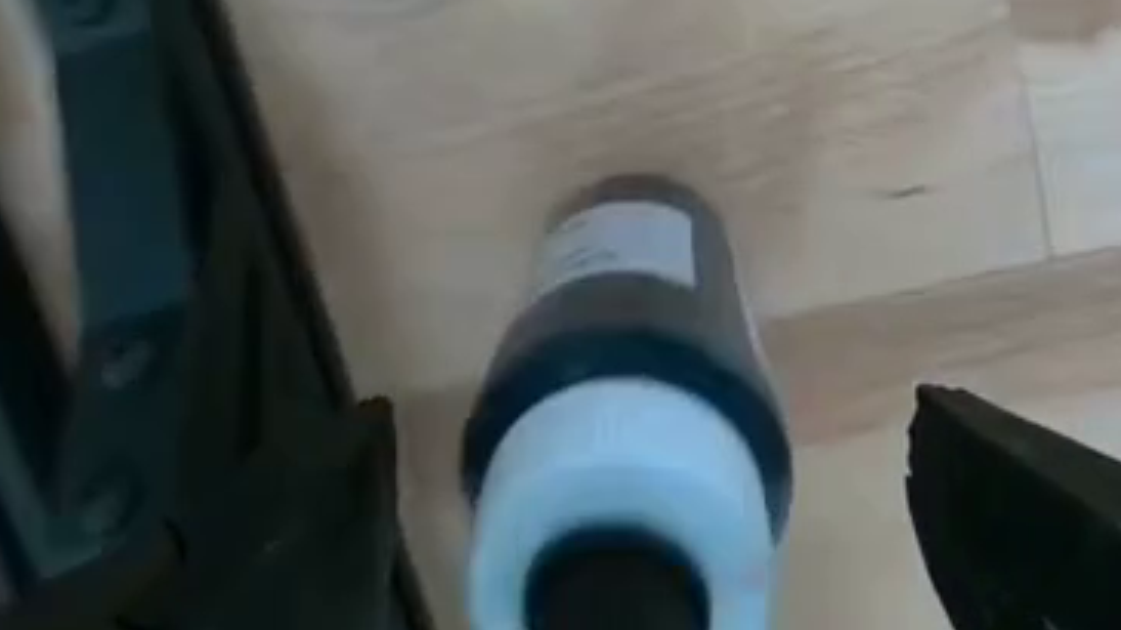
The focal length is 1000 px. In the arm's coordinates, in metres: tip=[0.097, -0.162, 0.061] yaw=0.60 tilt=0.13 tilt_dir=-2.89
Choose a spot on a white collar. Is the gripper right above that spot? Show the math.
White collar: pixel (628, 419)
Going straight down, the gripper lands at: (643, 417)
Offset right in the image ≈ -0.001 m
Offset up in the image ≈ 0.009 m
Image right, in the arm's axes = (cos(yaw), sin(yaw)) = (cos(0.60), sin(0.60)) = (0.825, 0.565)
Image up, in the arm's axes = (-sin(yaw), cos(yaw)) = (-0.565, 0.825)
Move = offset right × image right + offset up × image up = -0.001 × (0.825, 0.565) + 0.009 × (-0.565, 0.825) = (-0.006, 0.007) m
New position = tip + move = (0.097, -0.162) + (-0.006, 0.007) = (0.091, -0.155) m
Length of the move = √((-0.006)² + 0.007²) = 0.009 m
Lined up (within 0.02 m)? 0.009 < 0.02, so yes
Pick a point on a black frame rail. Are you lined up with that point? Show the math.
Black frame rail: pixel (148, 265)
Going straight down, the gripper lands at: (643, 417)
Offset right in the image ≈ -0.077 m
Offset up in the image ≈ 0.004 m
Image right, in the arm's axes = (cos(yaw), sin(yaw)) = (cos(0.60), sin(0.60)) = (0.825, 0.565)
Image up, in the arm's axes = (-sin(yaw), cos(yaw)) = (-0.565, 0.825)
Move = offset right × image right + offset up × image up = -0.077 × (0.825, 0.565) + 0.004 × (-0.565, 0.825) = (-0.066, -0.040) m
New position = tip + move = (0.097, -0.162) + (-0.066, -0.040) = (0.031, -0.202) m
Length of the move = √((-0.066)² + (-0.040)²) = 0.077 m
Lined up (within 0.02 m)? 0.077 ≥ 0.02, so no
